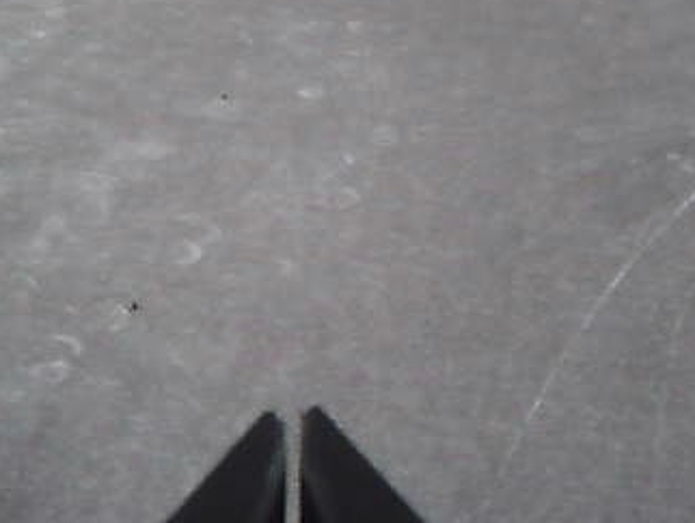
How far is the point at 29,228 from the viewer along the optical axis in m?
0.36

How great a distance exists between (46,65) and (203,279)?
0.20 m

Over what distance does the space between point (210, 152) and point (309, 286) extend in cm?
10.1

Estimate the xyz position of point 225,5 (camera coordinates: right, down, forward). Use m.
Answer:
(-0.069, -0.146, 0.544)

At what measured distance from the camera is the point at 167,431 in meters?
0.28

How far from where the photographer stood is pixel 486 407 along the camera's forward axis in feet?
0.98

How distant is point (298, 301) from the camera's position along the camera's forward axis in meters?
0.33

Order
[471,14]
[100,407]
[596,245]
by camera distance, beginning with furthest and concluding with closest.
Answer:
[471,14] > [596,245] > [100,407]

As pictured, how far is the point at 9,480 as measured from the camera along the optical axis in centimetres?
26.2

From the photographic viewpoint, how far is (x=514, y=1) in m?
0.57

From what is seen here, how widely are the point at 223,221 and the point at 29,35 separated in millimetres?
206

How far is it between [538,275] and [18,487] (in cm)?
19.0

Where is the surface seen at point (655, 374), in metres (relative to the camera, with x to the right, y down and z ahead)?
(0.096, 0.035, 0.314)

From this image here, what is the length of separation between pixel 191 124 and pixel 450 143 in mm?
116

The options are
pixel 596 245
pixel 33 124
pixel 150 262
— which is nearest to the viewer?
pixel 150 262

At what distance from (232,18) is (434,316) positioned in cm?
26.7

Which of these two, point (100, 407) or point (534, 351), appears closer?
point (100, 407)

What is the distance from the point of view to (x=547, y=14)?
0.55 meters

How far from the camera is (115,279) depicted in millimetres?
337

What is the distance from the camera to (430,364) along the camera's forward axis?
31.2 cm

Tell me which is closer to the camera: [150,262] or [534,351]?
[534,351]

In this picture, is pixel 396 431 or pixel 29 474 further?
pixel 396 431

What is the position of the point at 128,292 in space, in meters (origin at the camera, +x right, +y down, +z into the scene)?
(-0.075, 0.011, 0.331)
